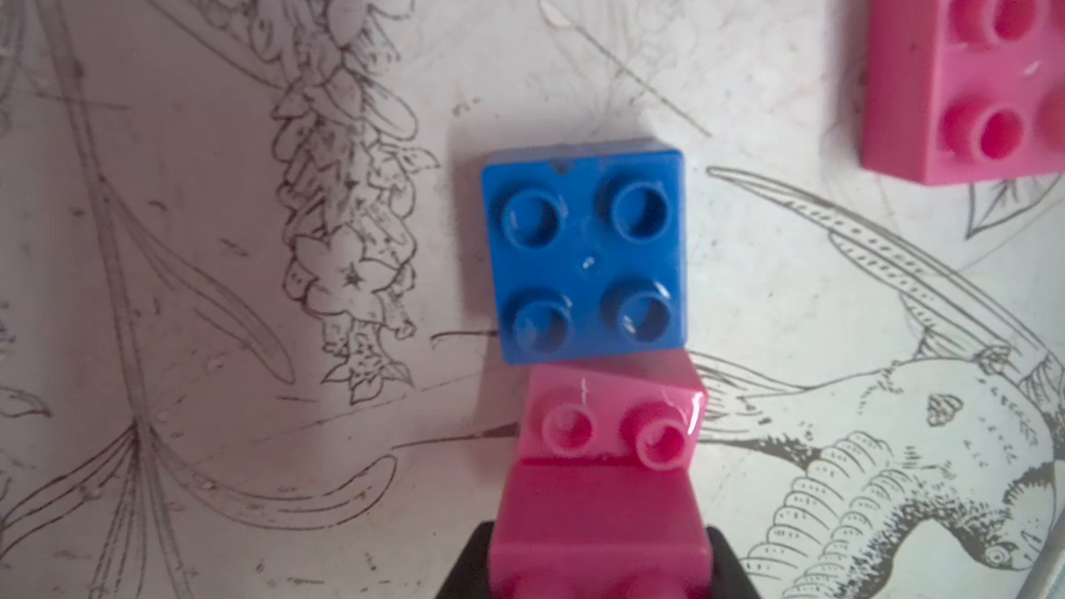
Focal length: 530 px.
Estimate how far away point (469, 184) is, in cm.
10.0
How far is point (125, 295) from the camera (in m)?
0.100
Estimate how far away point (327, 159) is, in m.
0.097
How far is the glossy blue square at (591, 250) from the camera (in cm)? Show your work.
Physical size ~ 3.1 cm
Endpoints: (491, 260), (684, 241)
Size in the image = sqrt((684 - 491)**2 + (260 - 241)**2) = 194 px
Distance from the camera = focal length * physical size / size in the image = 530 * 3.1 / 194 = 8.5 cm
